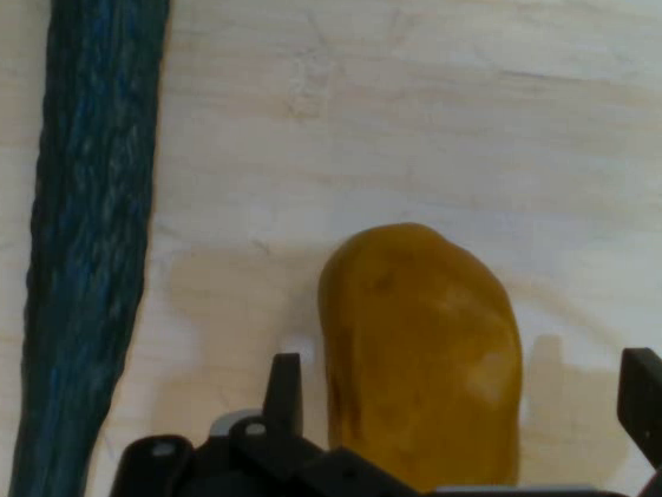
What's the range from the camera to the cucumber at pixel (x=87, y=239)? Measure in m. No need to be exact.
0.22
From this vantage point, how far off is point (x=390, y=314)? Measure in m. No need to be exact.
0.20
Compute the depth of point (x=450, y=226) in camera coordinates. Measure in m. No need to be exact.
0.25
